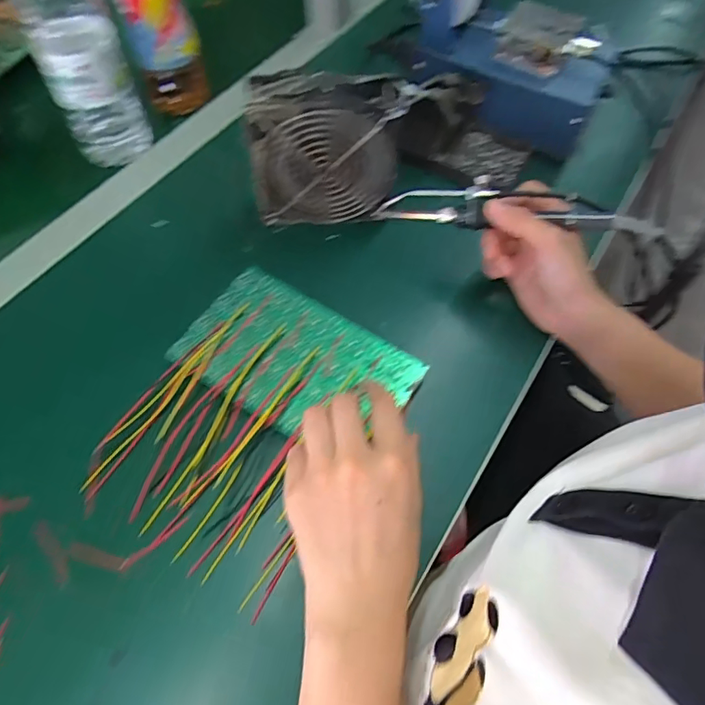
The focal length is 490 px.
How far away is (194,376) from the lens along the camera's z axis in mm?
372

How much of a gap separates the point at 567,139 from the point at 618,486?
0.38 metres

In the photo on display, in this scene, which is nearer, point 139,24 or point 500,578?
point 500,578

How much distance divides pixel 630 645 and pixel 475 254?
31.4cm

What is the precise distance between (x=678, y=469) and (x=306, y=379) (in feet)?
0.78

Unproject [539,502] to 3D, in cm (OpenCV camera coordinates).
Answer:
(10.1, 8.1, 26.7)

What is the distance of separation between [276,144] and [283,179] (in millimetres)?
37

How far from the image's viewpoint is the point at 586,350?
15.62 inches

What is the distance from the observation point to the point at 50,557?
324 mm

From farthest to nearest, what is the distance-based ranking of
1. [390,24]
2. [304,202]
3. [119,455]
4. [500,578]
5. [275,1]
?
[275,1] > [390,24] > [304,202] > [119,455] > [500,578]

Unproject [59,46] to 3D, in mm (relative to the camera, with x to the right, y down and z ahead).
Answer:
(-247, -258, 417)

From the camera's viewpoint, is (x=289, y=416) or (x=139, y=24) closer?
(x=289, y=416)

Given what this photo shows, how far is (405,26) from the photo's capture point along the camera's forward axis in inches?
24.23

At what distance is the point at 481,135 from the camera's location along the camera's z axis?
51.4 cm

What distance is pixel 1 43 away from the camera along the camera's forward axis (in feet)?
1.86

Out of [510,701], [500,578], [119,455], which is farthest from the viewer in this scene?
[119,455]

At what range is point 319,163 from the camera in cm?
40.7

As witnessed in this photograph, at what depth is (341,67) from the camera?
56.7cm

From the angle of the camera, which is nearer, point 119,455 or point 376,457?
point 376,457

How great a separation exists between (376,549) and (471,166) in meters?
0.39

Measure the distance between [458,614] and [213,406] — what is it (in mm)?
215

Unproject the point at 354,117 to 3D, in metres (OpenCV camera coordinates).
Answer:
(0.001, -0.177, 0.372)

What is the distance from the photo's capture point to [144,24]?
0.47 m
